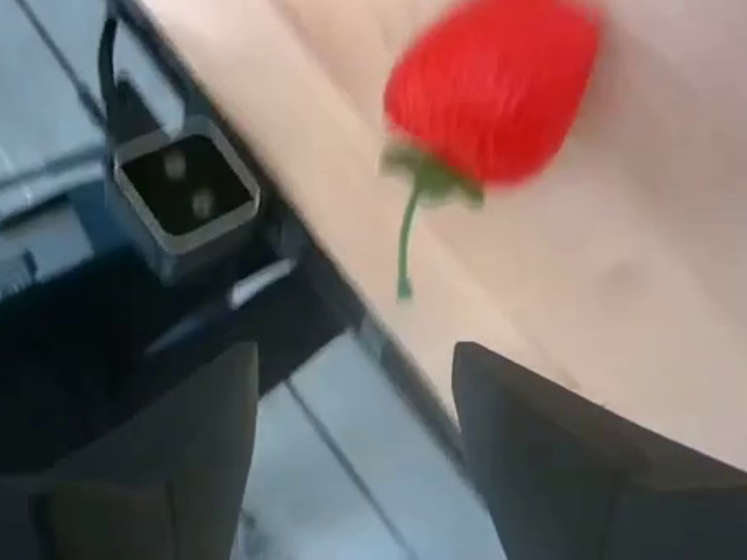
Operator: The large red strawberry @ (490,76) would end up on which side, left or right, if the picture were turned through 360°?
Robot: Right
Operator: Would a gripper entering from the right border of the photo reach the large red strawberry @ (490,76) sooner than one entering from the left border?
Robot: Yes
